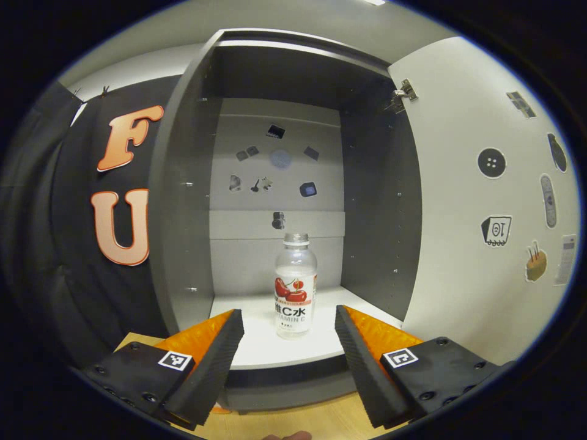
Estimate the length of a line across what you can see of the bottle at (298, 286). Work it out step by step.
Actual size ~ 5.9 cm
Opposite edges: (274, 285), (315, 287)
Size in the image = sqrt((315 - 274)**2 + (287 - 285)**2) = 41 px
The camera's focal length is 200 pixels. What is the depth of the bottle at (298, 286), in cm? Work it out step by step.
Distance = focal length * actual size / size in the image = 200 * 5.9 / 41 = 28.8 cm
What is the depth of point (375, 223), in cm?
40.6
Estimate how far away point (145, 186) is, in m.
0.55
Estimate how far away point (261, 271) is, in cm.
48.0
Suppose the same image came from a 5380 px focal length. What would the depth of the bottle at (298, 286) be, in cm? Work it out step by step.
Distance = focal length * actual size / size in the image = 5380 * 5.9 / 41 = 774.2 cm
